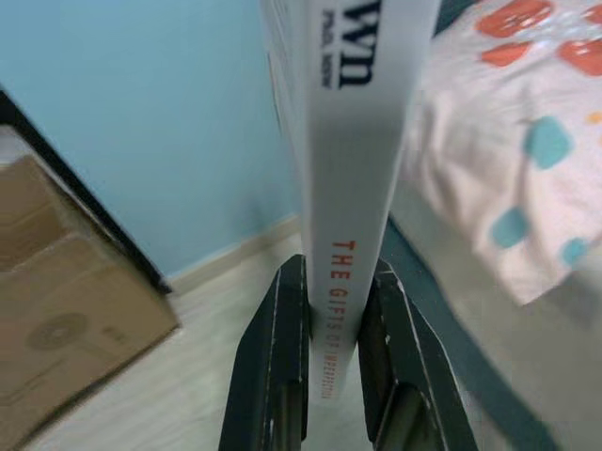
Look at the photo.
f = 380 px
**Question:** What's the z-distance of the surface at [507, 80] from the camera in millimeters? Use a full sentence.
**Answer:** The camera depth at the surface at [507, 80] is 431 millimeters.

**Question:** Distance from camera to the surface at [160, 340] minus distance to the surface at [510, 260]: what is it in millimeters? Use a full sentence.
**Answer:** The depth of the surface at [160, 340] minus the depth of the surface at [510, 260] comes out to 463 millimeters.

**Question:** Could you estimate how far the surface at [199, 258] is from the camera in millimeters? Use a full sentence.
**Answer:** The surface at [199, 258] sits 886 millimeters from the camera.

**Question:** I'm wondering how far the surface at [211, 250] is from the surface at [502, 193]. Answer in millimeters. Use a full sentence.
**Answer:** Taking depth into account, the surface at [502, 193] and the surface at [211, 250] are 641 millimeters apart.

